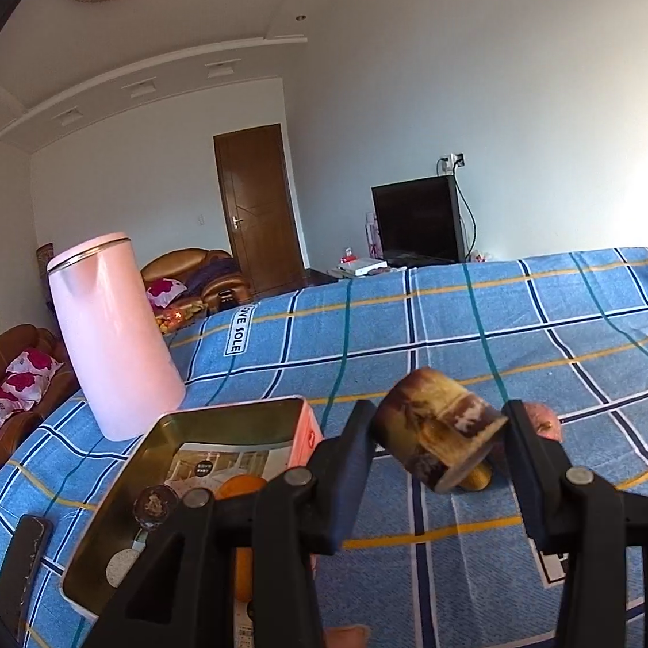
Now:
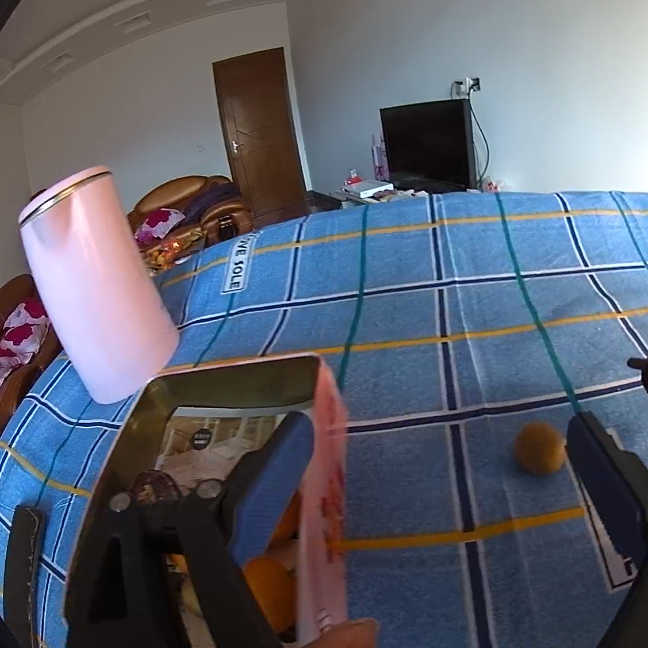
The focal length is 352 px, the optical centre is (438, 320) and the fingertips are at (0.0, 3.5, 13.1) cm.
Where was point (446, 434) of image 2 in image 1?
[407, 462]
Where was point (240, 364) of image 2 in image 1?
[241, 404]
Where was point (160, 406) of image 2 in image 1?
[170, 440]
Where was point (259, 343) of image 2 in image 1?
[256, 397]
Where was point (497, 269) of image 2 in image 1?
[463, 331]
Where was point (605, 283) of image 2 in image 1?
[561, 335]
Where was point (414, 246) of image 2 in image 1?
[391, 315]
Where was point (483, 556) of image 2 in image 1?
[430, 554]
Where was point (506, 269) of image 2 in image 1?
[471, 330]
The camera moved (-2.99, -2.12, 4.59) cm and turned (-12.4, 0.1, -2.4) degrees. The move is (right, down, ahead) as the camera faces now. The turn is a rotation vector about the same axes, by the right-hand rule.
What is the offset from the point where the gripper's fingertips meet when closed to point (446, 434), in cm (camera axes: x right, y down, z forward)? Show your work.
Same point in image 1: (407, 462)
Lens distortion: too large to triangulate
Depth by eye ~ 19.9 cm
Right of the camera ~ 0.5 cm
Down from the camera ~ 6.7 cm
From the fingertips = (right, down, depth) - fingertips = (0.5, 6.7, 19.9) - (0.0, 3.5, 13.1) = (0.5, 3.2, 6.8) cm
Between the fingers? no
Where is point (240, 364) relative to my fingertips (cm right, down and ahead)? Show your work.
Same point in image 1: (241, 404)
Lens distortion: too large to triangulate
Depth by eye ~ 19.9 cm
Right of the camera ~ -12.7 cm
Down from the camera ~ 2.8 cm
From the fingertips = (right, down, depth) - fingertips = (-12.7, 2.8, 19.9) - (0.0, 3.5, 13.1) = (-12.7, -0.7, 6.8) cm
Between the fingers? no
